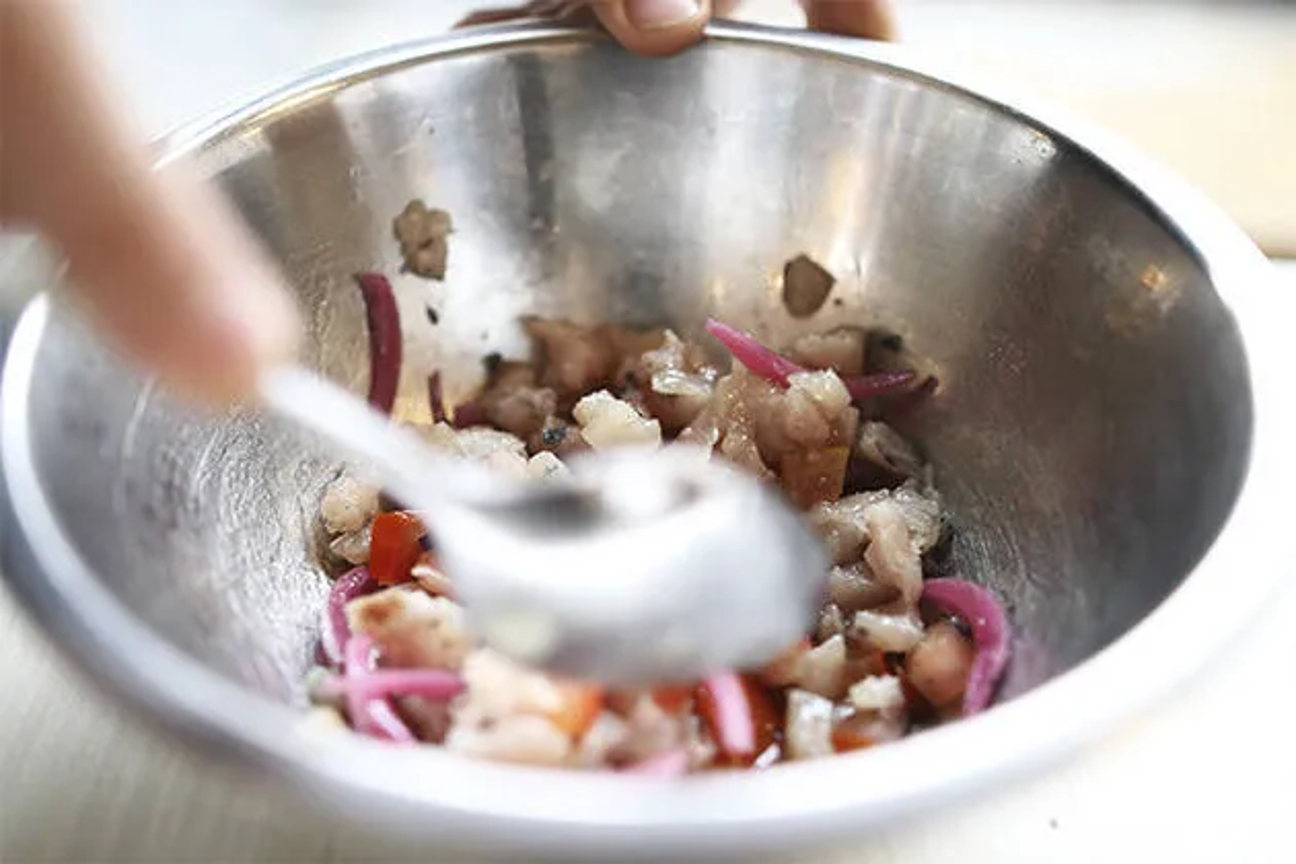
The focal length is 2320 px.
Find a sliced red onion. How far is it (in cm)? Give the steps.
Position in the image: (788, 369)
Opposite edges: (706, 330), (904, 391)
Size in pixels = sqrt((904 - 706)**2 + (391 - 330)**2) = 207 px
Actual size ~ 4.2 cm
Depth = focal length * actual size / size in pixels = 2320 * 4.2 / 207 = 47.1 cm
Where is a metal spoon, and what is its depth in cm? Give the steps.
Position in the image: (595, 550)
Opposite edges: (262, 393), (809, 624)
Size in pixels = sqrt((809 - 262)**2 + (624 - 393)**2) = 594 px
Actual size ~ 9.8 cm
Depth = focal length * actual size / size in pixels = 2320 * 9.8 / 594 = 38.3 cm
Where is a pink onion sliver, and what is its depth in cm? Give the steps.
Position in the image: (398, 684)
Opposite edges: (321, 688), (461, 684)
Size in pixels = sqrt((461 - 321)**2 + (688 - 684)**2) = 140 px
Actual size ~ 2.4 cm
Depth = focal length * actual size / size in pixels = 2320 * 2.4 / 140 = 39.8 cm
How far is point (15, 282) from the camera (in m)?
0.398
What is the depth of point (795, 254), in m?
0.492
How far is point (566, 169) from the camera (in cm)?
49.2
